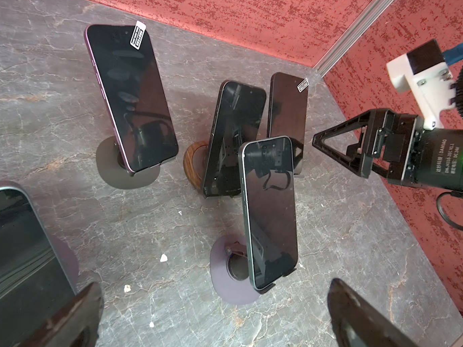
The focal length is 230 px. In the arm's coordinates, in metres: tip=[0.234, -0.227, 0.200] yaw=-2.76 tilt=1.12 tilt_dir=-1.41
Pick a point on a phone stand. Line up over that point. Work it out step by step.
Phone stand: at (111, 167)
Spot straight below the gripper: (135, 318)
Offset right in the picture ≈ -0.061 m
Offset up in the picture ≈ 0.159 m
Picture right, in the arm's axes = (cos(yaw), sin(yaw)) = (cos(-2.76), sin(-2.76)) = (-0.928, -0.372)
Picture up, in the arm's axes = (-sin(yaw), cos(yaw)) = (0.372, -0.928)
Move = offset right · picture right + offset up · picture up = -0.061 · (-0.928, -0.372) + 0.159 · (0.372, -0.928) = (0.116, -0.125) m
Target = tip + move = (0.234, -0.227) + (0.116, -0.125) = (0.350, -0.352) m
Length of the move = √(0.116² + (-0.125)²) = 0.171 m
Lined up already (within 0.02 m)? 0.171 ≥ 0.02, so no
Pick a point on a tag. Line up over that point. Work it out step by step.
Tag: at (138, 33)
Spot straight below the gripper: (135, 318)
Offset right in the picture ≈ -0.065 m
Offset up in the picture ≈ 0.245 m
Picture right, in the arm's axes = (cos(yaw), sin(yaw)) = (cos(-2.76), sin(-2.76)) = (-0.928, -0.372)
Picture up, in the arm's axes = (-sin(yaw), cos(yaw)) = (0.372, -0.928)
Move = offset right · picture right + offset up · picture up = -0.065 · (-0.928, -0.372) + 0.245 · (0.372, -0.928) = (0.151, -0.203) m
Target = tip + move = (0.234, -0.227) + (0.151, -0.203) = (0.385, -0.430) m
Length of the move = √(0.151² + (-0.203)²) = 0.253 m
Lined up already (within 0.02 m)? 0.253 ≥ 0.02, so no
